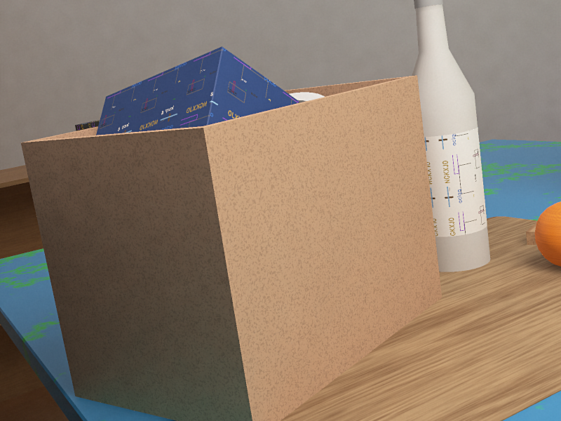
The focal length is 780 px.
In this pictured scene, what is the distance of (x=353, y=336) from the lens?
64.2 centimetres

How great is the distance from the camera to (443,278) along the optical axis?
0.83 meters

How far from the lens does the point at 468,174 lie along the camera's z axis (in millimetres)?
828

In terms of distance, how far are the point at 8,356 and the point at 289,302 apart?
1.67m

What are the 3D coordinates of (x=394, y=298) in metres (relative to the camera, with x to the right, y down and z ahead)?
(0.102, 0.079, 0.697)

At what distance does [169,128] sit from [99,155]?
0.06 m

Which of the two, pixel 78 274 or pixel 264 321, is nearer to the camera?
pixel 264 321

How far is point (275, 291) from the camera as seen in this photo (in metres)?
0.56

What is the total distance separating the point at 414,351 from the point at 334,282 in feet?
0.32

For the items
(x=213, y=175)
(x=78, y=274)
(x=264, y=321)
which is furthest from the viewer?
(x=78, y=274)

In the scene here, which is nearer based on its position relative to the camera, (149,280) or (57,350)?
(149,280)

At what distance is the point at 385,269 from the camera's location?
684 millimetres

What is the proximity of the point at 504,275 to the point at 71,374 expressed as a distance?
17.47 inches

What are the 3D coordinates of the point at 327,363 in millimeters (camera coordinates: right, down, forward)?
(37, 121, 612)

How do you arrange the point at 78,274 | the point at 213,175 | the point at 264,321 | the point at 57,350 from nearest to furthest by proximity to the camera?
the point at 213,175
the point at 264,321
the point at 78,274
the point at 57,350

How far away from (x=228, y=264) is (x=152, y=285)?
0.08 meters

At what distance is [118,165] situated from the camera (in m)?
0.56

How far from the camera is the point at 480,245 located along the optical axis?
2.783 feet

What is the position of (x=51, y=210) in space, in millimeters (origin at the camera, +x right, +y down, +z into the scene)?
(-183, 0, 619)

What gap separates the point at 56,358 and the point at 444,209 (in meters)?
0.43

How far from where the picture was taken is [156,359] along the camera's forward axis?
0.59 meters

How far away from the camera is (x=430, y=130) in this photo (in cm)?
82.0
